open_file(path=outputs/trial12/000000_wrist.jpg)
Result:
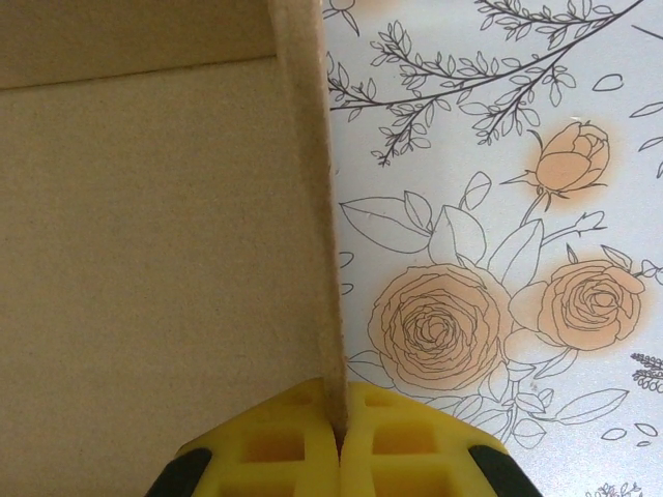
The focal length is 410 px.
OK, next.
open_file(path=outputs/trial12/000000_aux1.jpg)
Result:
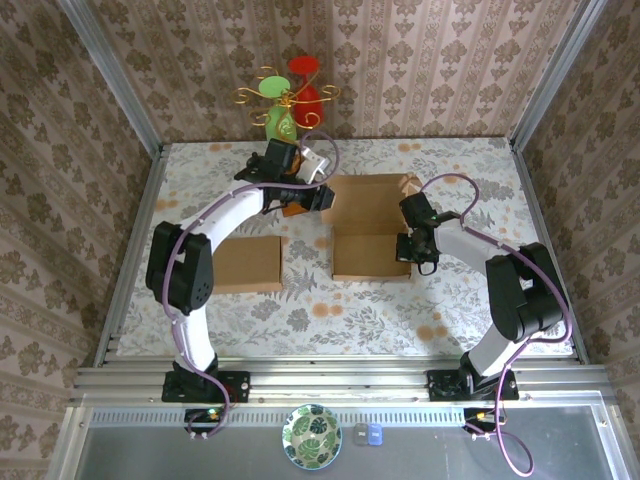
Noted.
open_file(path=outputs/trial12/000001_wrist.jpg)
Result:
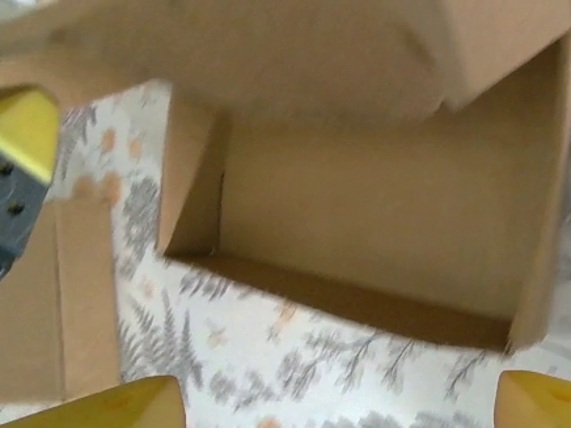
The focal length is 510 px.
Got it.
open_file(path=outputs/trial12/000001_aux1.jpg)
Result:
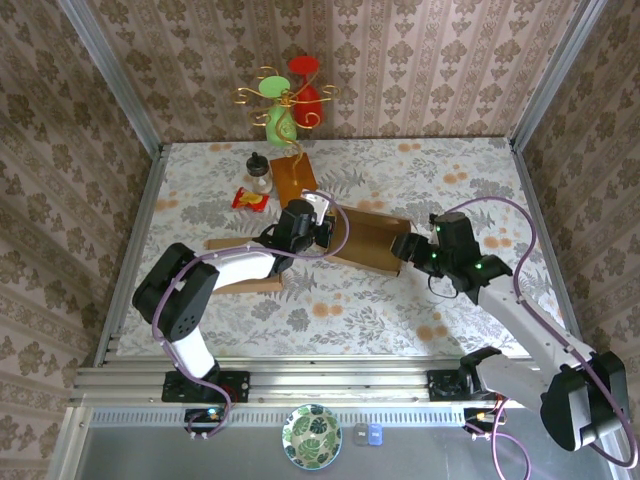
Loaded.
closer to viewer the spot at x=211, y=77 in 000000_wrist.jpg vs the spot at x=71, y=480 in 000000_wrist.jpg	the spot at x=211, y=77 in 000000_wrist.jpg
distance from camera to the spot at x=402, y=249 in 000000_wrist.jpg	11cm
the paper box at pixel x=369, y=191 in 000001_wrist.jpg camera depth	24cm
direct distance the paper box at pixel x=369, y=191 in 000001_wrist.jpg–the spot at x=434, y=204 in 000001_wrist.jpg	3cm
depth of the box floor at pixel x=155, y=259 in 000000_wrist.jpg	11cm
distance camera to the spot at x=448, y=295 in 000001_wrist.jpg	22cm
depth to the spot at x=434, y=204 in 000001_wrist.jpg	22cm
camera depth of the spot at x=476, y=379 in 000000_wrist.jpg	12cm
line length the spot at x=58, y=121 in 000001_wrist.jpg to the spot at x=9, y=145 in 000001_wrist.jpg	3cm
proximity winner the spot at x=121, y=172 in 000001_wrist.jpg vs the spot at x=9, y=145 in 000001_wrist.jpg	the spot at x=9, y=145 in 000001_wrist.jpg
